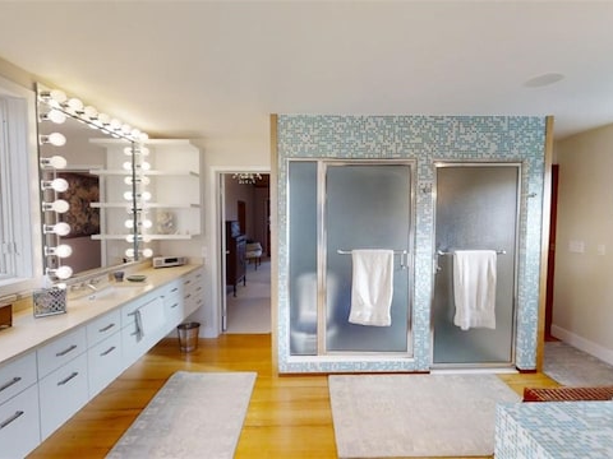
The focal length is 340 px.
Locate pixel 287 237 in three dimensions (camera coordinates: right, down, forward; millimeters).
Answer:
(-164, 74, 3038)

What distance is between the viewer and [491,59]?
6.16 ft

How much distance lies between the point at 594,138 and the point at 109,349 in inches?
182

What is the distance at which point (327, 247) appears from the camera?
3099mm

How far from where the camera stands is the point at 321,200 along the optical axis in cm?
306

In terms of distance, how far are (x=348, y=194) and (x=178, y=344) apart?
2.47 m

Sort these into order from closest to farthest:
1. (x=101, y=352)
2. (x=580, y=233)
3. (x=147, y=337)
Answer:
(x=101, y=352) → (x=147, y=337) → (x=580, y=233)

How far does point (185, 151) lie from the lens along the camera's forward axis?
381 cm

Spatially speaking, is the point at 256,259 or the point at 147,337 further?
the point at 256,259

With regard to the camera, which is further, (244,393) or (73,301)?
(244,393)

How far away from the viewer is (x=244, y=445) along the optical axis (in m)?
2.13

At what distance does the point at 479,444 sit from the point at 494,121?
251 cm

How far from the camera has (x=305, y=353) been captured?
3.16 metres

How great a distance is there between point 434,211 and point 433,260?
450 millimetres

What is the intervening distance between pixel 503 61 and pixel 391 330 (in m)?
2.28

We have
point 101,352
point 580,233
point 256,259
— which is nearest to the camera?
point 101,352

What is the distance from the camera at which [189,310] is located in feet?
11.5

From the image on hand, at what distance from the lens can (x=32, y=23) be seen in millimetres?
1568

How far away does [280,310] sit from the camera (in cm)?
306

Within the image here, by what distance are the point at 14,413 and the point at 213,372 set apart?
1.75 meters

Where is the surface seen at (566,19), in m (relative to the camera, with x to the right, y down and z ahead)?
(1.15, -0.93, 1.49)

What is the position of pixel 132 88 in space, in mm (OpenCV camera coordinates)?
(-1209, -980, 2375)

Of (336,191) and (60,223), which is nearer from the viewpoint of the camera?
(60,223)
